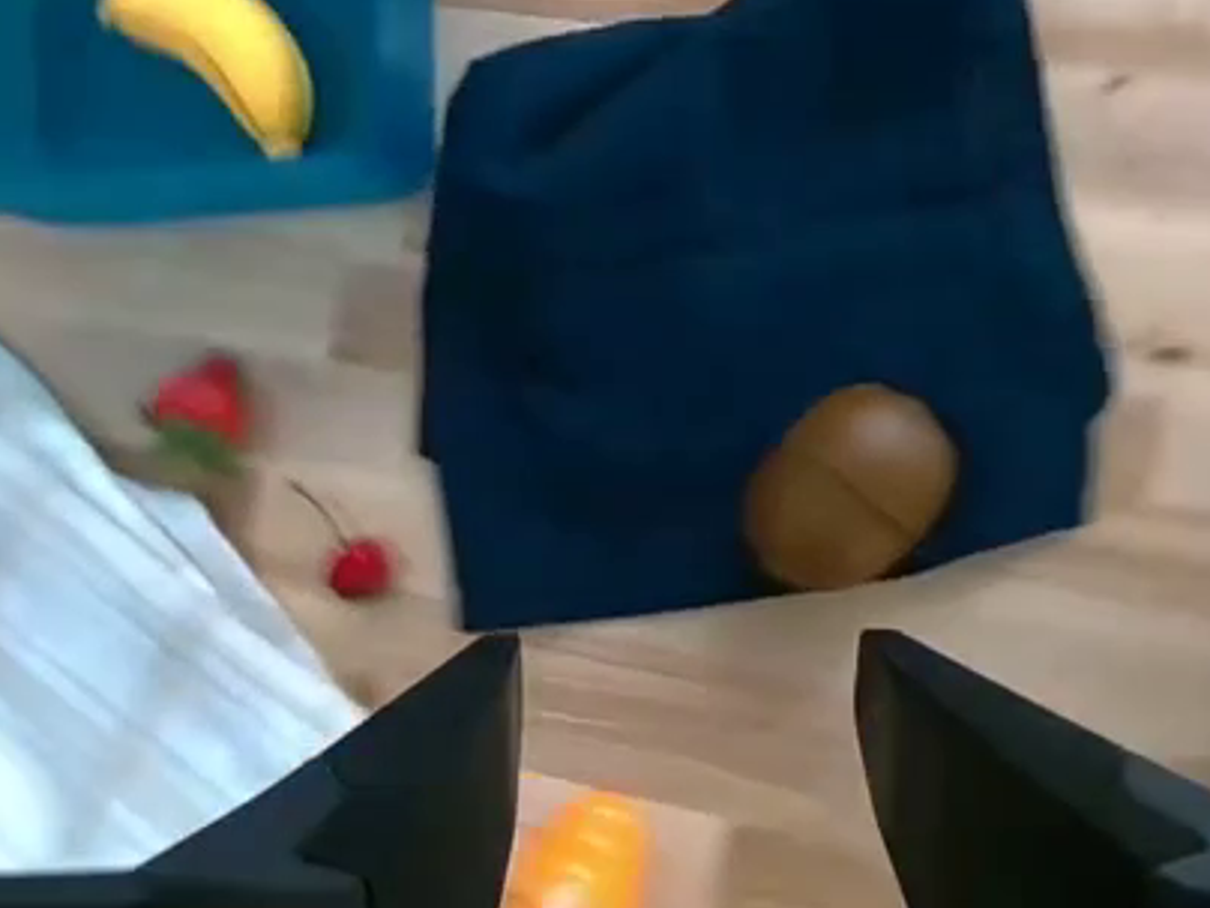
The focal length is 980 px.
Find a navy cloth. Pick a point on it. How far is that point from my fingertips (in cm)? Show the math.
Where the fingertips would meet: pixel (704, 670), depth ≈ 10.9 cm
Navy cloth: pixel (747, 220), depth ≈ 32.6 cm
Forward = object depth − fingertip depth = 32.6 − 10.9 = 21.7 cm
Right of the fingertips ≈ 3.5 cm
Down from the fingertips ≈ -11.4 cm
Straight-line distance = √(forward² + right² + down²) = √(21.7² + 3.5² + (-11.4)²) = 24.8 cm
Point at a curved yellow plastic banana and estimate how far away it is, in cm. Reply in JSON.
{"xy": [187, 10], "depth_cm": 33.5}
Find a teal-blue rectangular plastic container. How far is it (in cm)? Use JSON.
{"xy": [28, 118], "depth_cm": 37.9}
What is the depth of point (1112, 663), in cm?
31.5
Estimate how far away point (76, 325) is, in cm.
38.1
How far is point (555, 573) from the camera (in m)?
0.343
